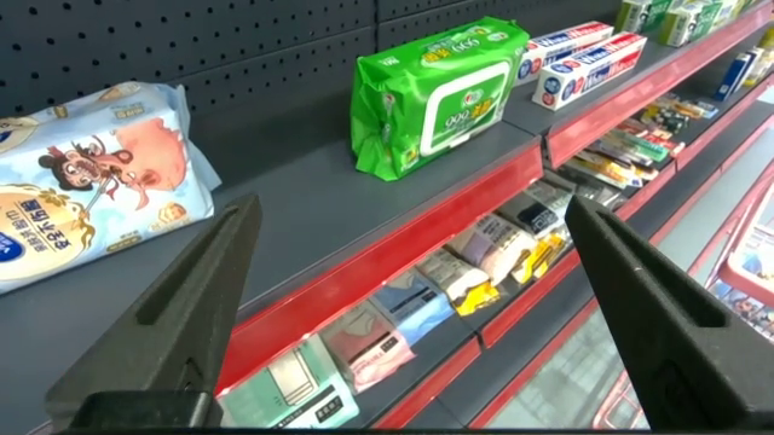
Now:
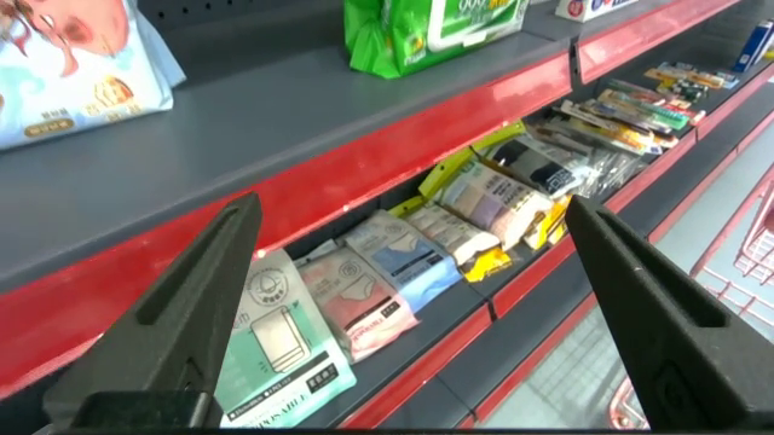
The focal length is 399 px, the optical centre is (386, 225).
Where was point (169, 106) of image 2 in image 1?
[211, 213]
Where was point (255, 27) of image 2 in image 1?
[273, 112]
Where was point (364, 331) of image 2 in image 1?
[366, 365]
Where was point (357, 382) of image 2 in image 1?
[360, 411]
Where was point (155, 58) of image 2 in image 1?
[201, 178]
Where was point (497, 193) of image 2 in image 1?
[487, 232]
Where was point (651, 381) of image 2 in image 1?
on the gripper
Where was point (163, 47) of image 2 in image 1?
[206, 163]
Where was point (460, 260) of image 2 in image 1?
[452, 296]
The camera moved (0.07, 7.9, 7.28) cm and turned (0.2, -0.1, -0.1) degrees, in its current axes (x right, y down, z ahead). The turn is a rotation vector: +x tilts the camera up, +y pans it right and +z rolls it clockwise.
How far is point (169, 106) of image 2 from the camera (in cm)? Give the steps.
Match in image 1: (211, 213)
Lens distortion: small
With the camera's turn undone = (211, 213) rotated by (-0.2, 0.1, 0.1) degrees = (212, 214)
Disparity in y = 214 - 106 = 108 px
Pixels from centre = 214 - 225 = -11 px
Depth = (focal length × move down - pixels from centre × move ahead) / disparity = (399 × 7.9 - (-11) × 7.28) / 108 = (3152.1 - (-80.08)) / 108 = 3232.18 / 108 = 29.9 cm
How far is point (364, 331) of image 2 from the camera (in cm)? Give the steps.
Match in image 1: (366, 365)
Lens distortion: small
With the camera's turn undone = (366, 365) rotated by (-0.2, 0.1, 0.1) degrees = (366, 367)
Disparity in y = 367 - 331 = 36 px
Pixels from centre = 367 - 225 = 142 px
Depth = (focal length × move down - pixels from centre × move ahead) / disparity = (399 × 7.9 - 142 × 7.28) / 36 = (3152.1 - 1033.76) / 36 = 2118.34 / 36 = 58.8 cm
